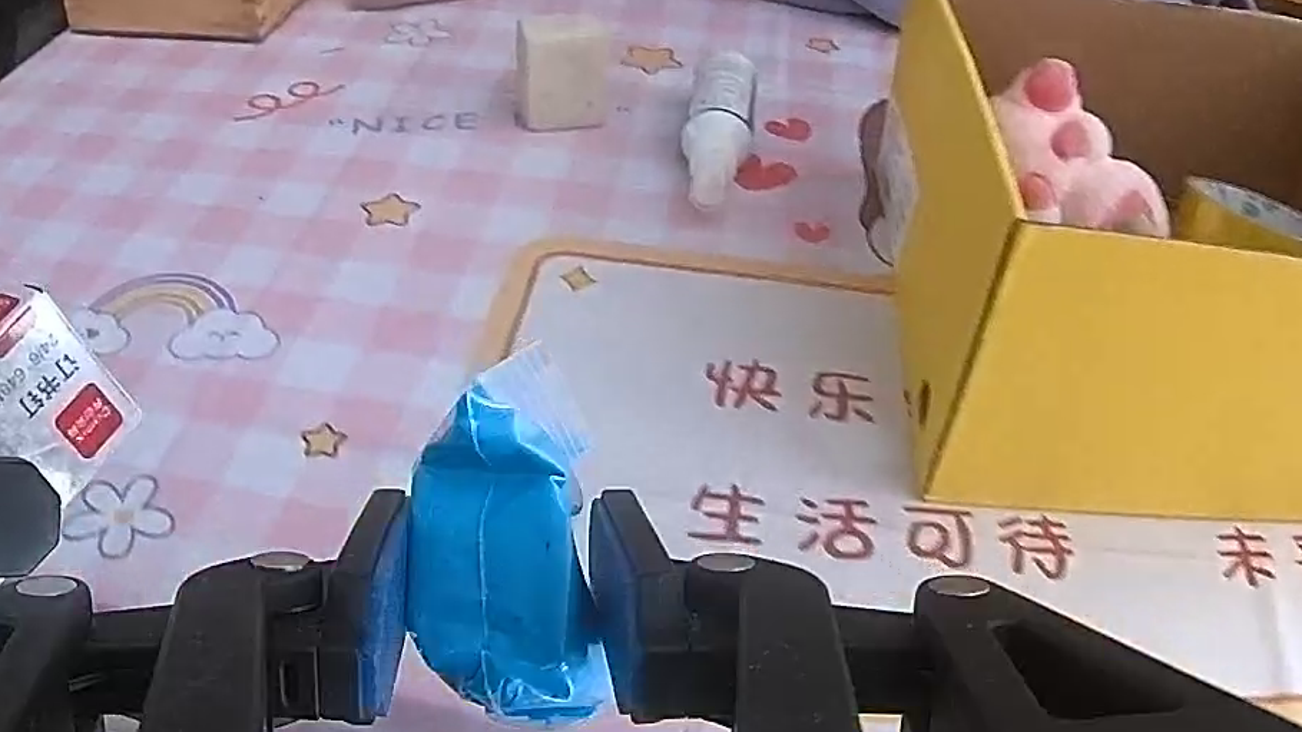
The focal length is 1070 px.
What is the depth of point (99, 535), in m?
0.342
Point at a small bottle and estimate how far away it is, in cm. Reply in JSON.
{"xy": [714, 128], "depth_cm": 48.7}
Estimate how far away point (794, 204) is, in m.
0.487
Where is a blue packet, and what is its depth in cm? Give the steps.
Position in the image: (504, 555)
Edges: (479, 378), (515, 719)
Apparent span = sqrt((515 - 479)^2 + (719 - 378)^2) = 343 px
Physical span ≈ 4.6 cm
Distance = focal length * physical span / apparent span = 1070 * 4.6 / 343 = 14.3 cm
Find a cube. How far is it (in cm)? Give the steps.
Position in the image: (562, 70)
Edges: (565, 16), (565, 131)
Apparent span = 131 - 16 = 115 px
Physical span ≈ 5.9 cm
Distance = focal length * physical span / apparent span = 1070 * 5.9 / 115 = 54.9 cm
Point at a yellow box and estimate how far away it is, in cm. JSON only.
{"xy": [1175, 368], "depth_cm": 28.6}
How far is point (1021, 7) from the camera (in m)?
0.437
